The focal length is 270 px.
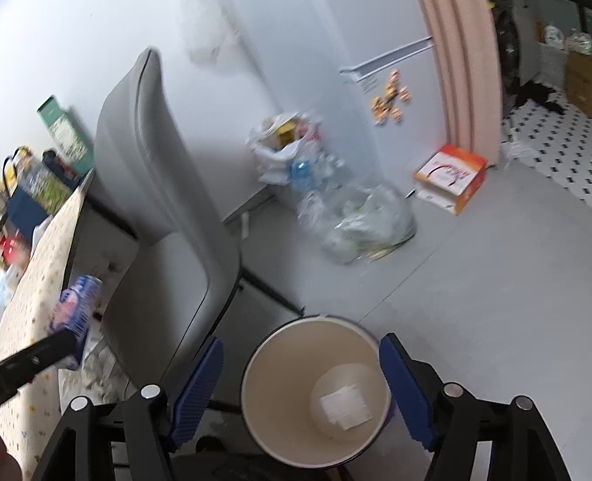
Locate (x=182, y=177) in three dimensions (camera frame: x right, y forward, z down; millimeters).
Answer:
(-193, 423, -111)

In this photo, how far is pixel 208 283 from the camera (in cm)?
53.2

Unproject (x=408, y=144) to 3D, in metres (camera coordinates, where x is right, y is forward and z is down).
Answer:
(0.395, 0.857, -0.349)

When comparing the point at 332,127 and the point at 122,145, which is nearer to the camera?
the point at 122,145

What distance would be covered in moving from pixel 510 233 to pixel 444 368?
54.8cm

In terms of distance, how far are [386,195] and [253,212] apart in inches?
31.20

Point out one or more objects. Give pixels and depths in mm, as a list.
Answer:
- packet [77,313]: 140 mm
- bin [274,387]: 446 mm
- white scrap [346,407]: 491 mm

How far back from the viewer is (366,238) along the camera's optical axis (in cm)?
82.5

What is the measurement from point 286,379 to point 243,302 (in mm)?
584

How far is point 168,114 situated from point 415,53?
31.02 inches

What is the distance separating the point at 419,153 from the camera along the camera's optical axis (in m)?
0.917

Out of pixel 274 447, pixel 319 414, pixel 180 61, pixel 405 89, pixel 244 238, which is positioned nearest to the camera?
pixel 274 447

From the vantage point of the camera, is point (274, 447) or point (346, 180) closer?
point (274, 447)

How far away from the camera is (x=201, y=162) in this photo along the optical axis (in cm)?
108.6

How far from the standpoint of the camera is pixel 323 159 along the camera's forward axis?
959 millimetres

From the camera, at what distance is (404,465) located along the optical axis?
474mm

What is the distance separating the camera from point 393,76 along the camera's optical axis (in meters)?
0.677

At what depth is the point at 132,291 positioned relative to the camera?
2.147ft
